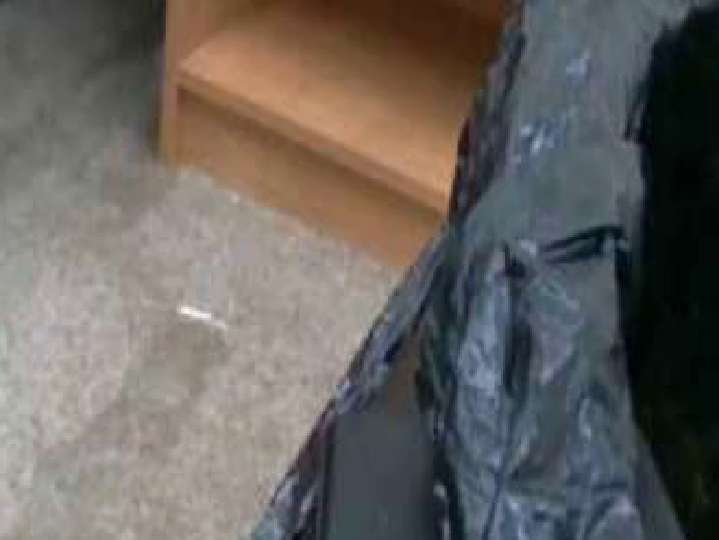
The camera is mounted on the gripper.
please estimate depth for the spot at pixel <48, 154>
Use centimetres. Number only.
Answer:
73.5
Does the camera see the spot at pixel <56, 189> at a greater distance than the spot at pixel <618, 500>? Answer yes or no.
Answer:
yes
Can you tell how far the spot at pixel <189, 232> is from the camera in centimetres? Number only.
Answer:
70.6
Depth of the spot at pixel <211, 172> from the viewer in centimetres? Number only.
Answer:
75.7
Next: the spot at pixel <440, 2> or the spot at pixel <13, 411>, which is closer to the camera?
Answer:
spot at pixel <13, 411>
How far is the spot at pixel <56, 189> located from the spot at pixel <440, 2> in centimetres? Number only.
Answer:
41.4
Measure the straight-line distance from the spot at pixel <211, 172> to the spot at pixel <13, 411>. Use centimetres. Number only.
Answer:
25.8
